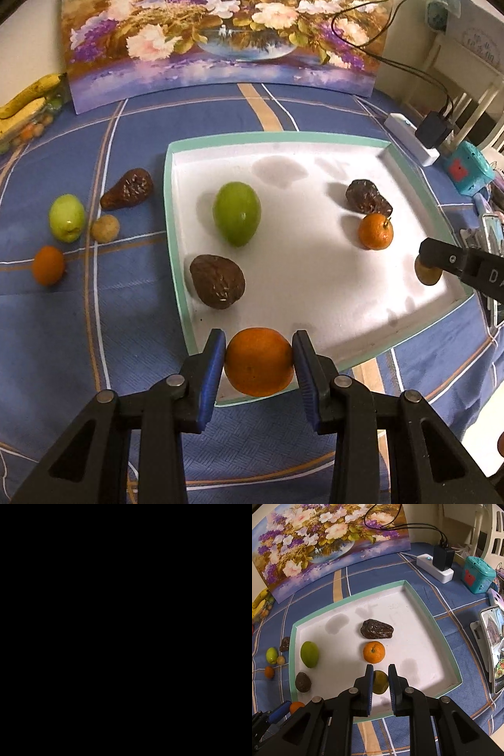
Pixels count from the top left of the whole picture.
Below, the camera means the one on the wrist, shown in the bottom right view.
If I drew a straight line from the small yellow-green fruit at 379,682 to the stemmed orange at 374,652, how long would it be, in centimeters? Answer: 6.8 centimeters
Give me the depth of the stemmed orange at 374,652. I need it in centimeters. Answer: About 17.4 centimeters from the camera.
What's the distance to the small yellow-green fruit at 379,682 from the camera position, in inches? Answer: About 4.3 inches.
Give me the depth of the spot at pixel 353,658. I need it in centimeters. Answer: Roughly 20.3 centimeters from the viewpoint.
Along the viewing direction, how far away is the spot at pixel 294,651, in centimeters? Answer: Somewhere near 21.9 centimeters.
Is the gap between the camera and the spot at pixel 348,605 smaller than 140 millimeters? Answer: nope
